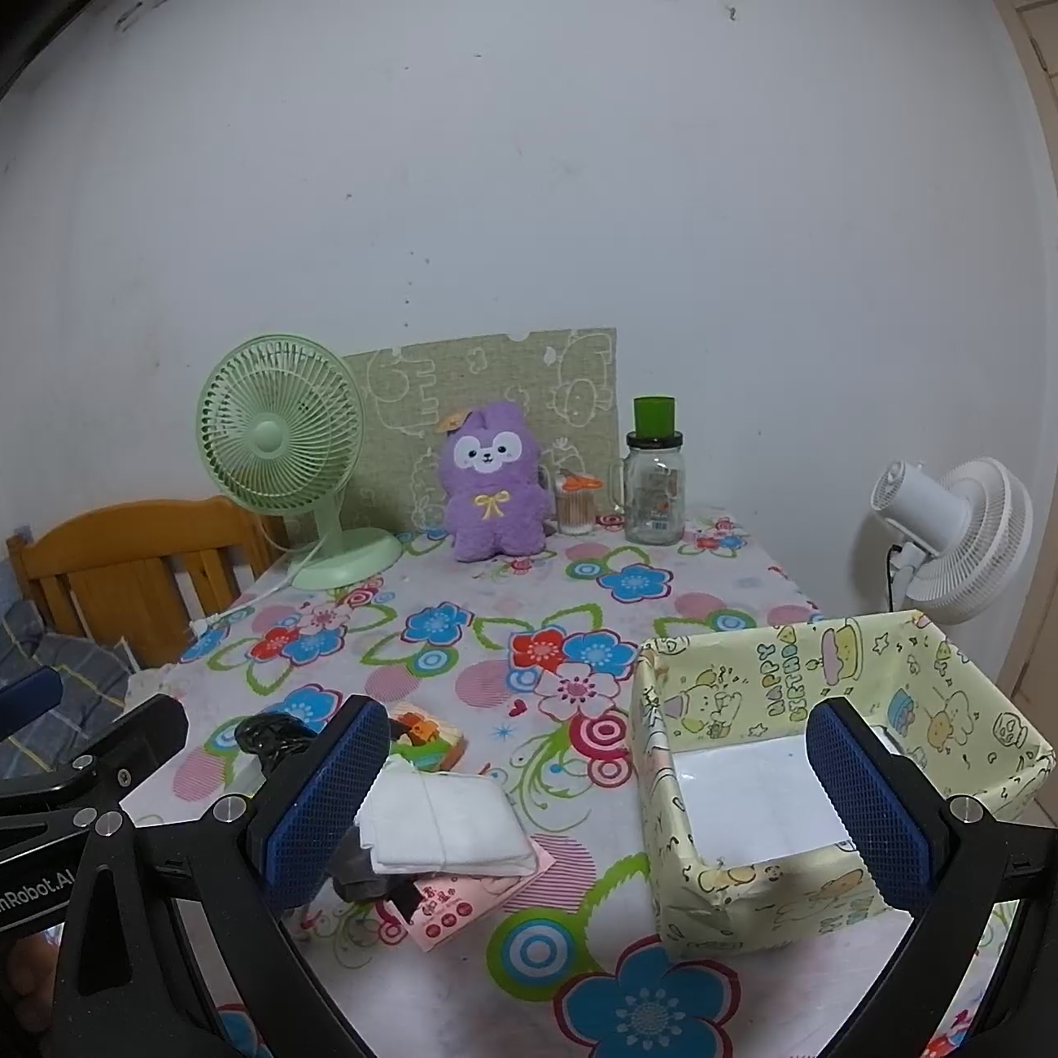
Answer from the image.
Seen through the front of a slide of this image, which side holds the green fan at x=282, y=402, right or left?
left
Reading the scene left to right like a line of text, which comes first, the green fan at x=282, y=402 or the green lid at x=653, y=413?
the green fan
